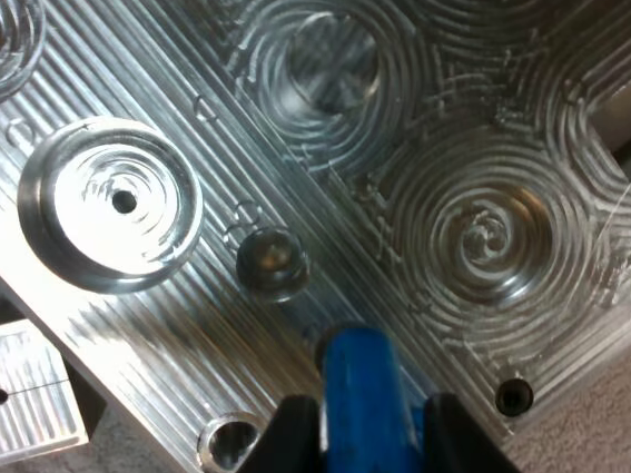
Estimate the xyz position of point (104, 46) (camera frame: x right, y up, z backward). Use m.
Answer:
(-0.047, 0.042, -0.153)

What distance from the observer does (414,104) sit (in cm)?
16.2

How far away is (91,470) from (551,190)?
169mm

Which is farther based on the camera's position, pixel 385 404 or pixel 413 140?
pixel 413 140

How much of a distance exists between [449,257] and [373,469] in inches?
3.34

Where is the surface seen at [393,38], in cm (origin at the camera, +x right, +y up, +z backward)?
(1.8, 4.6, -15.9)

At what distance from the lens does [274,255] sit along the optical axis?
16.4cm

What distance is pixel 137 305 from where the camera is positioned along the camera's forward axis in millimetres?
162

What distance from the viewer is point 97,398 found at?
8.07 inches

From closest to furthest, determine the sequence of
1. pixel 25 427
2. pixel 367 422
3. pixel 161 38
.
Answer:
pixel 367 422
pixel 161 38
pixel 25 427

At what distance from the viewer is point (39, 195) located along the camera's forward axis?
15.7cm

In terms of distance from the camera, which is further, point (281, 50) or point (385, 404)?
point (281, 50)

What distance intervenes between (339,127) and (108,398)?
86 mm

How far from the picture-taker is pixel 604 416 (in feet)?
0.803

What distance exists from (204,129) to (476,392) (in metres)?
0.095

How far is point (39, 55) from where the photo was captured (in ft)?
0.498

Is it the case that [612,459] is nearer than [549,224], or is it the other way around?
[549,224]

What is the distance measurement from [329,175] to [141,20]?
5.4 cm

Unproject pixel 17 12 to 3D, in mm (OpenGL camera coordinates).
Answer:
(-64, 48, -151)

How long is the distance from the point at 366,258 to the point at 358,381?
47 millimetres

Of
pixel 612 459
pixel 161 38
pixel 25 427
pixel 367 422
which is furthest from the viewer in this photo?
pixel 612 459

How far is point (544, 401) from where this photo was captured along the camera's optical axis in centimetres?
17.8

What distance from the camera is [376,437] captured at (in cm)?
10.1
